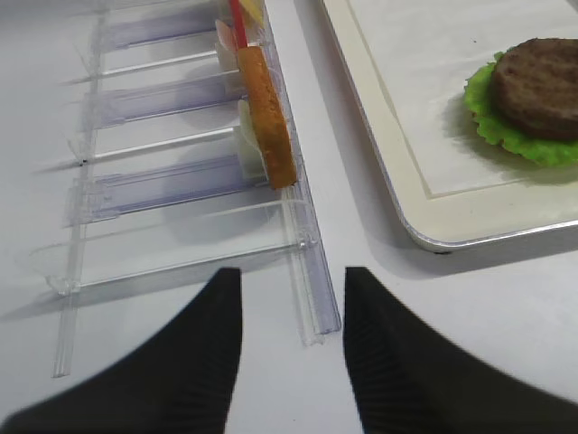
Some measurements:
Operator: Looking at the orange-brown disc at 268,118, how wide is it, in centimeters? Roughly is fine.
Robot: 2 cm wide.
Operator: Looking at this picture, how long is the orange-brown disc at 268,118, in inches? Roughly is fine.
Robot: It measures roughly 4 in.
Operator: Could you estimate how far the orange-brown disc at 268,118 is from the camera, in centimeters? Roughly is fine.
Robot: 26 cm from the camera.
